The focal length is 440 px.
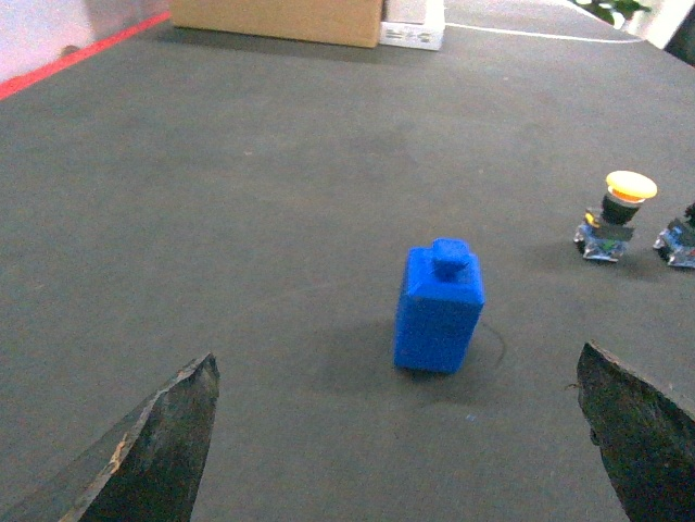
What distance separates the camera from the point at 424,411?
27.7 centimetres

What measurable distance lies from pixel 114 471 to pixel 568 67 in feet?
3.729

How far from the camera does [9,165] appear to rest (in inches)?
18.52

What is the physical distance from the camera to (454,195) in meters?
0.488

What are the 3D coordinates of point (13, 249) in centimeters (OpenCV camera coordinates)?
(-29.0, -2.0, 36.8)

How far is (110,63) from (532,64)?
846 millimetres

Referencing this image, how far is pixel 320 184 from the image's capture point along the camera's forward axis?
0.484 m

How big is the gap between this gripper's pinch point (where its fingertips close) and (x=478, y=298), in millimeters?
164

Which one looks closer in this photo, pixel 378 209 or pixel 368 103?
pixel 378 209

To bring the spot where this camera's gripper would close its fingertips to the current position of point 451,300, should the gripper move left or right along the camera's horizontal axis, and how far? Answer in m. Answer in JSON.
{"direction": "right", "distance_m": 0.045}

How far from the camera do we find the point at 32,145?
512 millimetres

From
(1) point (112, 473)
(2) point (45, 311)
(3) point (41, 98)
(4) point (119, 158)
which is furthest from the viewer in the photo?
(3) point (41, 98)

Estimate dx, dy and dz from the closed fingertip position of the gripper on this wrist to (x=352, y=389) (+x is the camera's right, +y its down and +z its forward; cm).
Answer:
(-1.3, 5.4, 18.6)

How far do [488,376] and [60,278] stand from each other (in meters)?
0.334

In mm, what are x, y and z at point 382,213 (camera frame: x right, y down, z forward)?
(25, -60, 446)

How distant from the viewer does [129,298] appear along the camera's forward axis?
33.4 cm

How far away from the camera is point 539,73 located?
91.6 centimetres

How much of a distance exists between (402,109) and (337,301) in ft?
1.469

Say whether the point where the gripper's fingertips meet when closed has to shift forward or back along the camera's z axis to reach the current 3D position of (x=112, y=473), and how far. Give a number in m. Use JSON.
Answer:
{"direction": "back", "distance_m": 0.033}

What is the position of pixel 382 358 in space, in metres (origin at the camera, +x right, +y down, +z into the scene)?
(0.017, 0.060, 0.307)

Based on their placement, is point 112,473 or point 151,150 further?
point 151,150

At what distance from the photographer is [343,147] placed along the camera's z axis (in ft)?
1.844

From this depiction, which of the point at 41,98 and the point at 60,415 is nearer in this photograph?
the point at 60,415

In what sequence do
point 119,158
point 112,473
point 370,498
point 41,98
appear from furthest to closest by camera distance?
point 41,98, point 119,158, point 370,498, point 112,473

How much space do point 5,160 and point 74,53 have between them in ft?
1.442

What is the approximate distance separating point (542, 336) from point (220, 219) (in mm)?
302

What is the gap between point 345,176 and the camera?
1.647 feet
